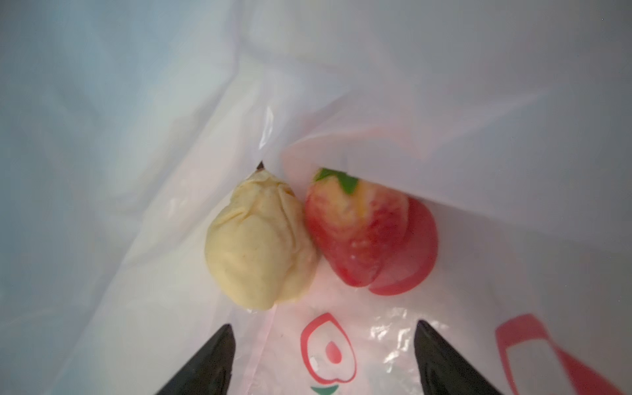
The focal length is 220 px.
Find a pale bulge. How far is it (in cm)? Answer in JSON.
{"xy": [260, 250], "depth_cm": 12.3}
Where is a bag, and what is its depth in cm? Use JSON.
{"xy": [459, 102], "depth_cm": 12.8}
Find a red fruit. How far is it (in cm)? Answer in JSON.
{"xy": [356, 217], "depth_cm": 11.2}
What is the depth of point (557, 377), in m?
0.102
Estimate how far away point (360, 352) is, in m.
0.153
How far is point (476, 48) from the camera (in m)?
0.125
